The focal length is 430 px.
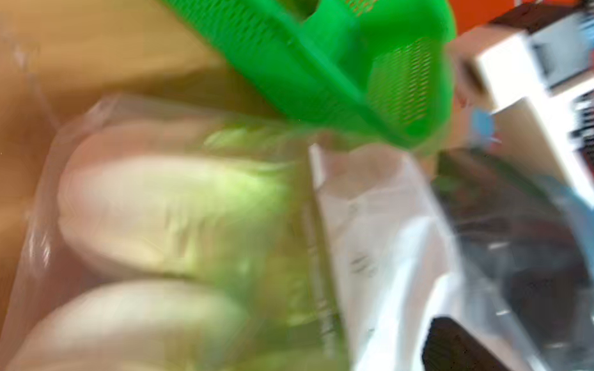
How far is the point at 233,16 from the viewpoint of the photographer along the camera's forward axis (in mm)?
313

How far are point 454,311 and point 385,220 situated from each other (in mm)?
38

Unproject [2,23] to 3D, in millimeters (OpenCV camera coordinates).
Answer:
(-197, -100, 246)

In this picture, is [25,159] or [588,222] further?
[25,159]

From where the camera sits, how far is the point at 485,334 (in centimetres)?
20.3

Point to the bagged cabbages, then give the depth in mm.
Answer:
(162, 203), 204 mm

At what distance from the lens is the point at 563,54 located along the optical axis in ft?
0.681

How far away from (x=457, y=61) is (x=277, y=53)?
0.143 meters

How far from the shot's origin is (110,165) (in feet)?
0.656

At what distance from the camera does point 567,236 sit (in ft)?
0.680

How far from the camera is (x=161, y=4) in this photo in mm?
344

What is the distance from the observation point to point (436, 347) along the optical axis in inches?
4.20

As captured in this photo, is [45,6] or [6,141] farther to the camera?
[45,6]

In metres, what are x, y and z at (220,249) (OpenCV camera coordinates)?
(-0.036, 0.027, 0.204)

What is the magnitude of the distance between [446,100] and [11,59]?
349 mm

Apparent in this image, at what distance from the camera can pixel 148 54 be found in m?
0.322

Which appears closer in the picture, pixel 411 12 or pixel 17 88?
pixel 17 88

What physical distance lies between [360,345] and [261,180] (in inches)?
3.07
